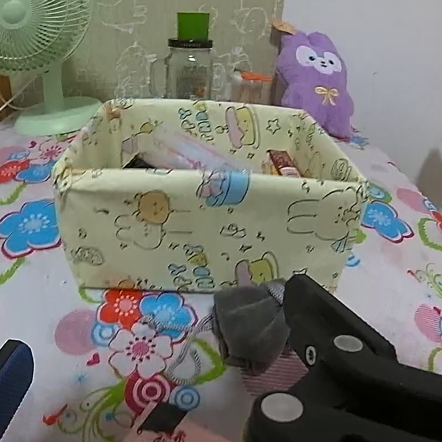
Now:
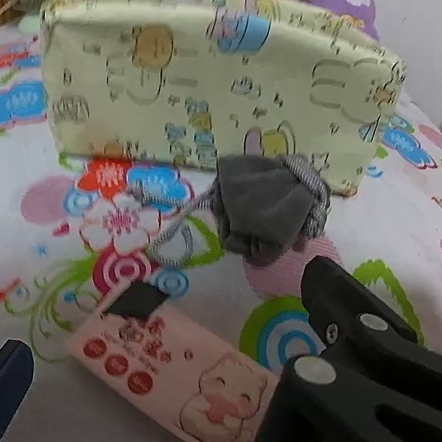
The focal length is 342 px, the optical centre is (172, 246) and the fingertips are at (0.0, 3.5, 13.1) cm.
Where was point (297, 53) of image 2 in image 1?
[273, 198]
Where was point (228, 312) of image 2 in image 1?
[233, 416]
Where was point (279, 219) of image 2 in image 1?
[265, 345]
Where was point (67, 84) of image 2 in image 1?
[82, 238]
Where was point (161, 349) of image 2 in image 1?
out of view
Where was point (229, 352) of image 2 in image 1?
out of view
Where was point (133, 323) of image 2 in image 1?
[162, 436]
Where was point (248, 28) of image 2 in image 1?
[230, 186]
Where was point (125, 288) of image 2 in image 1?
[152, 408]
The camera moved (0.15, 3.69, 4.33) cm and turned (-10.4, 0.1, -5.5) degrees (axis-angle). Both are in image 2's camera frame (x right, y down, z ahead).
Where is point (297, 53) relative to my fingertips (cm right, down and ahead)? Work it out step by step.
Same point in image 1: (273, 198)
Lens distortion: too large to triangulate
Estimated depth: about 13.4 cm
Right of the camera: about 5.9 cm
Down from the camera: about -9.1 cm
From the fingertips = (right, down, depth) - fingertips = (5.9, -9.1, 13.4) - (0.0, 3.5, 13.1) = (5.9, -12.6, 0.3) cm
Between the fingers? no
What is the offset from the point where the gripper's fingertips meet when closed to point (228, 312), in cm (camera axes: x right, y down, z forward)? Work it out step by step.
Same point in image 1: (233, 416)
Lens distortion: too large to triangulate
Estimated depth: about 14.3 cm
Right of the camera = (x - centre x) * depth / focal length = (228 - 172) * 14.3 / 342 = 2.3 cm
Down from the camera = (y - centre y) * depth / focal length = (312 - 246) * 14.3 / 342 = 2.8 cm
From the fingertips = (right, down, depth) - fingertips = (2.3, 2.8, 14.3) - (0.0, 3.5, 13.1) = (2.3, -0.7, 1.2) cm
Between the fingers? maybe
